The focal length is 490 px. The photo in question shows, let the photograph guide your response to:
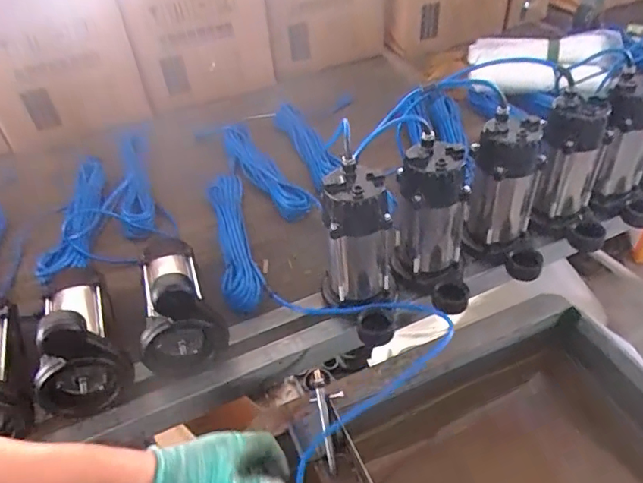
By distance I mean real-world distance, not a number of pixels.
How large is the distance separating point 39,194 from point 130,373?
28.37 inches

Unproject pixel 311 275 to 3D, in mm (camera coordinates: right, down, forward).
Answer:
(-18, 59, 871)

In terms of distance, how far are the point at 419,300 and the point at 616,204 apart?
41.6 cm

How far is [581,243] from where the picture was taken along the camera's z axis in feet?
2.723

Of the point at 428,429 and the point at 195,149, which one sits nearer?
the point at 428,429

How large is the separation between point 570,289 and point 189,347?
1185 mm

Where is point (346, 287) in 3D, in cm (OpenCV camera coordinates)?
(3.8, 6.9, 74.7)

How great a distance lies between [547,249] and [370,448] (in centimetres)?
46.6

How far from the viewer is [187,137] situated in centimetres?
119.7

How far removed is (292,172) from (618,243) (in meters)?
1.263

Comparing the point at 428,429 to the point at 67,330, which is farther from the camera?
the point at 428,429

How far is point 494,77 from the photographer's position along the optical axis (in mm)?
1117

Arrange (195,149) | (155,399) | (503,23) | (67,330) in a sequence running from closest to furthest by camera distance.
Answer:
(67,330) < (155,399) < (195,149) < (503,23)

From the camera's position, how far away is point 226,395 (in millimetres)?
735

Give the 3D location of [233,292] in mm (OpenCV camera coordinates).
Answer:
(-143, 83, 799)

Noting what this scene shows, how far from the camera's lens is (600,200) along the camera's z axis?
866 millimetres

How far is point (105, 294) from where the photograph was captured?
79.3 centimetres

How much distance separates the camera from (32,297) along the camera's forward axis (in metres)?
0.857

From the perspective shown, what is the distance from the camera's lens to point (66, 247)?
0.893 metres

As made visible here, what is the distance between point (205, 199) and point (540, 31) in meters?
1.199

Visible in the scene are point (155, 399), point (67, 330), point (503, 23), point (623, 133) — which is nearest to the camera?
point (67, 330)

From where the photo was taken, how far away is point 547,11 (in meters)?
1.481

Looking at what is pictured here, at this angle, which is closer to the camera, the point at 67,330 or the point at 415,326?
the point at 67,330
